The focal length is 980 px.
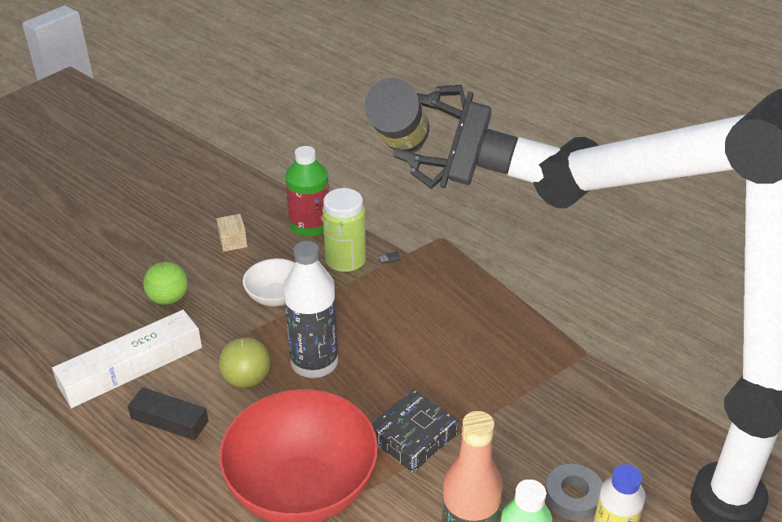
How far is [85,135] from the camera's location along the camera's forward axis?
1730 millimetres

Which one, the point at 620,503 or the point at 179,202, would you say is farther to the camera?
the point at 179,202

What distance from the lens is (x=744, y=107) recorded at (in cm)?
345.6

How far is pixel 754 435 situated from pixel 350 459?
1.500ft

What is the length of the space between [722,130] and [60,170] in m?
1.147

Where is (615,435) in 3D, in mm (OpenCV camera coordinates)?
(279, 217, 1219)

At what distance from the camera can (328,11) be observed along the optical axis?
4.015 meters

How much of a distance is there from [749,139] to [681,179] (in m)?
2.378

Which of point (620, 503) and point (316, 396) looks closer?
point (620, 503)

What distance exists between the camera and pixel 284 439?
1.198 metres

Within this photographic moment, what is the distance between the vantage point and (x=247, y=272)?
1.406 meters

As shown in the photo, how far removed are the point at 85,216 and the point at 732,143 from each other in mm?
1052

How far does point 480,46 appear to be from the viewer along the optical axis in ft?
12.450

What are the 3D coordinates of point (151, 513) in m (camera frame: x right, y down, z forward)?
(-0.531, 0.560, 2.177)

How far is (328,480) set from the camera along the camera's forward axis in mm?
1163

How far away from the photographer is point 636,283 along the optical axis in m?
2.754

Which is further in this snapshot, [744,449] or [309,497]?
[309,497]
